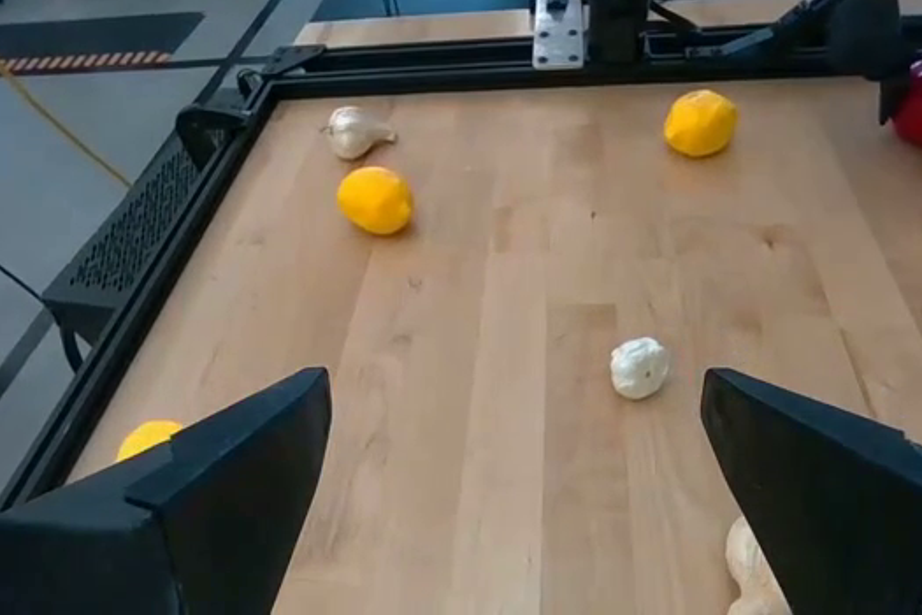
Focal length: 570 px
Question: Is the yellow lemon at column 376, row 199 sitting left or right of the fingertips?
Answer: left

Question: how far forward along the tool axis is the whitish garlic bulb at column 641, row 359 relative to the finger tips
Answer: about 20.6 centimeters

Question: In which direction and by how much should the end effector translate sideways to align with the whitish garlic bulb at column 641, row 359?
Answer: right 9.1 centimeters

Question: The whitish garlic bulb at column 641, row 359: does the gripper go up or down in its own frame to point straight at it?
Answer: down

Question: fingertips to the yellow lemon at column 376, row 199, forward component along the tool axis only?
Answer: about 34.3 centimeters

